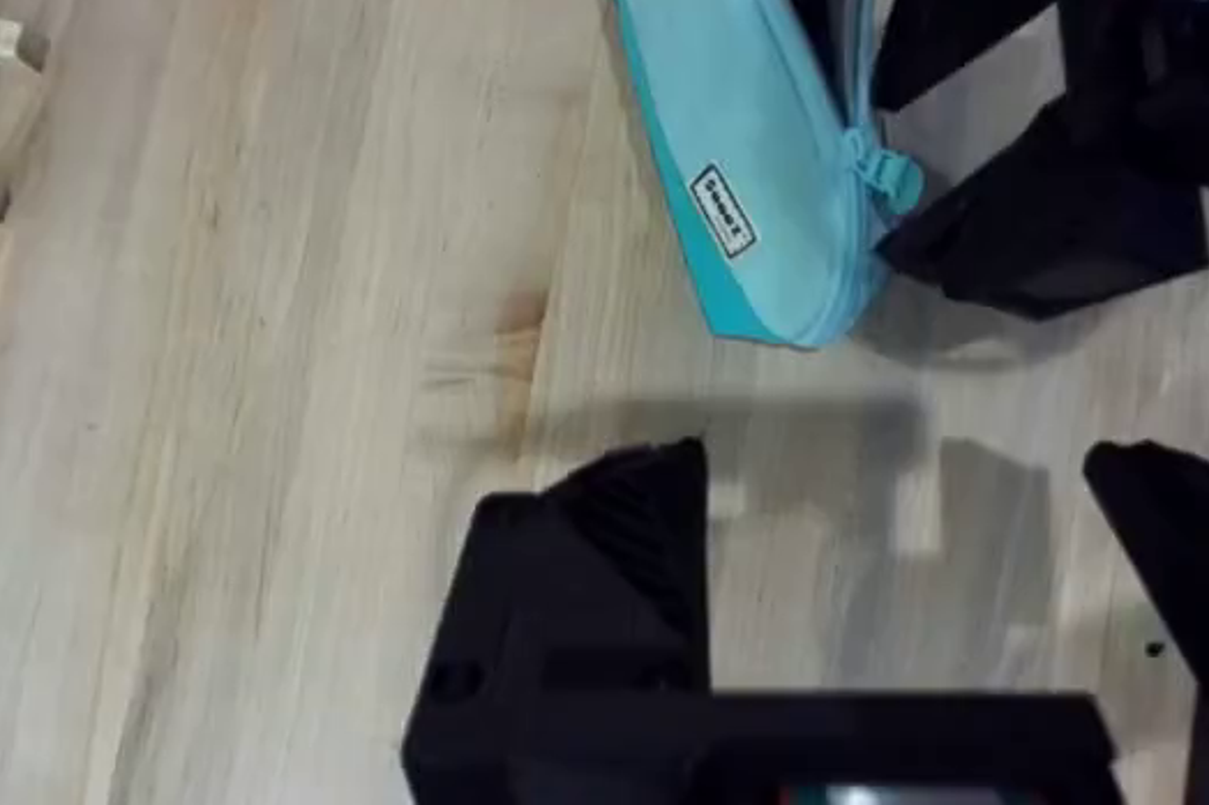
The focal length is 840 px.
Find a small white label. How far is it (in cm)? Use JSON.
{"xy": [727, 220], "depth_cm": 30.9}
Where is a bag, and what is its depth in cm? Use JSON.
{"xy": [790, 190], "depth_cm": 27.9}
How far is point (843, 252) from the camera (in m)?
0.27
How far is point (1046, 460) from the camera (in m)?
0.35
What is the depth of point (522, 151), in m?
0.36
